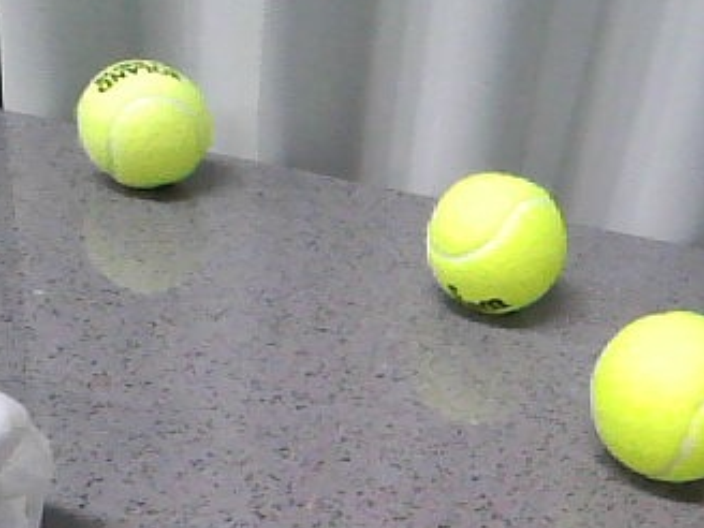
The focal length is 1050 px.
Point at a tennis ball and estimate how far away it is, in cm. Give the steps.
Location: (679, 391)
Edge pixels: (665, 314), (691, 480)
Size in pixels = √((691 − 665)² + (480 − 314)²) = 168 px
True size ≈ 6.4 cm
Distance from the camera = focal length × true size ÷ size in pixels = 1050 × 6.4 ÷ 168 = 40.0 cm
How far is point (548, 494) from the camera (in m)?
0.41
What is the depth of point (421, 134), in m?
0.63
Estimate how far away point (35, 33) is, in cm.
63.0
